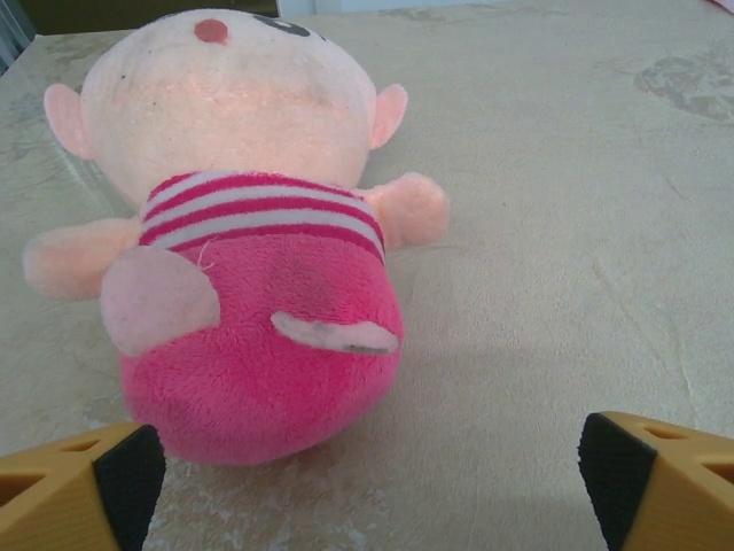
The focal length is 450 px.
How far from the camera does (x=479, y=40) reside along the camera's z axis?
0.336m

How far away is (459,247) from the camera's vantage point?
20.6 cm

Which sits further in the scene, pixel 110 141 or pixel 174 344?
pixel 110 141

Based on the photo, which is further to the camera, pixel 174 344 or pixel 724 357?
pixel 724 357

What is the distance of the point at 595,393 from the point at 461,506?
0.064m

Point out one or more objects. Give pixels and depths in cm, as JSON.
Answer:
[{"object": "plush doll", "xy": [258, 288], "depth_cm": 10.9}]

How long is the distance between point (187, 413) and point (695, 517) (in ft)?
0.333

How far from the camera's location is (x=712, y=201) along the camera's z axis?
0.711 ft

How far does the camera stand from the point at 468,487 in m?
0.143

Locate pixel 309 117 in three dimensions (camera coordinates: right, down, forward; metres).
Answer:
(-0.018, -0.051, 0.148)

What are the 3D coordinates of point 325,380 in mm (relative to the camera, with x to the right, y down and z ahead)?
(-9, 27, 110)

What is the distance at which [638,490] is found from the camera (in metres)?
0.075

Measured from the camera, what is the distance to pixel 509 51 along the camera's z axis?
0.323m

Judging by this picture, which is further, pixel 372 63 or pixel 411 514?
pixel 372 63

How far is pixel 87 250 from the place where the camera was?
127mm

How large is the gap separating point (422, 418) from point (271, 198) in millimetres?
91

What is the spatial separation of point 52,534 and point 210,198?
0.285ft

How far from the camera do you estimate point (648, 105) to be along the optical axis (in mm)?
271
